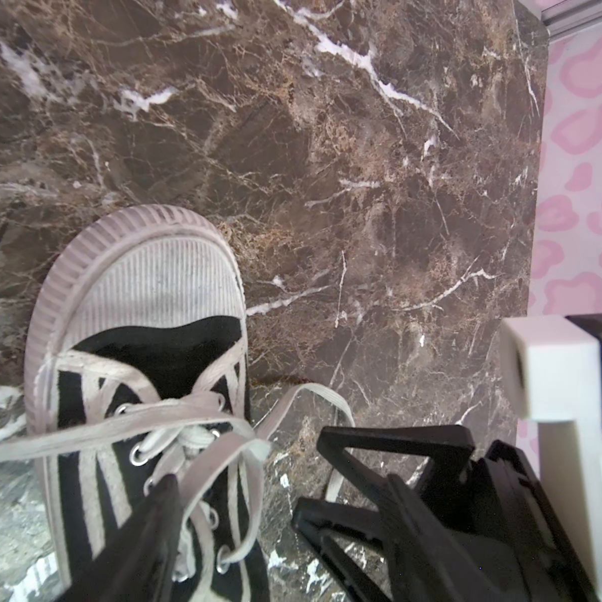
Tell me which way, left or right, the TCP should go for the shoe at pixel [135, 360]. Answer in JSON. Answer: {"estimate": "left"}
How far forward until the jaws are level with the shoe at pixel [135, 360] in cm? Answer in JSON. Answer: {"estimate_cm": 5.4}
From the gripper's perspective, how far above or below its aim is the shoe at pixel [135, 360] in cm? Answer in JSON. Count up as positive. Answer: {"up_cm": 0.5}
